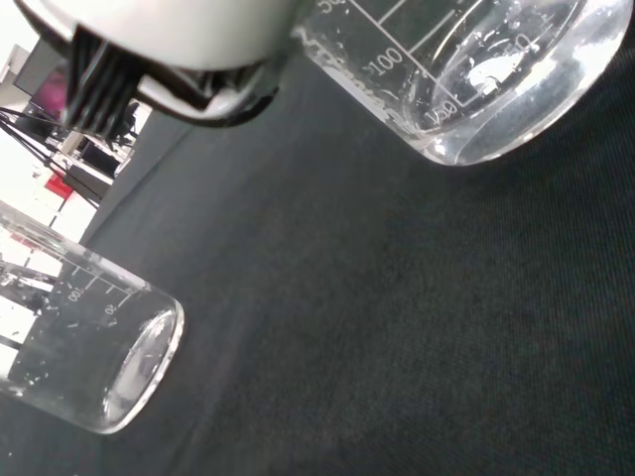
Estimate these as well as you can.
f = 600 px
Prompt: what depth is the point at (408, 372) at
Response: Estimated at 12.6 cm.

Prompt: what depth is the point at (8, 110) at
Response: Estimated at 521.7 cm.

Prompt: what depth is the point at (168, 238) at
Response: Estimated at 36.7 cm.

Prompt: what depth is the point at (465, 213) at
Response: Estimated at 14.2 cm.

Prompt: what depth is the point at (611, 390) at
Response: Estimated at 8.9 cm.

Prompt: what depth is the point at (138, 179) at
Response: Estimated at 60.1 cm.

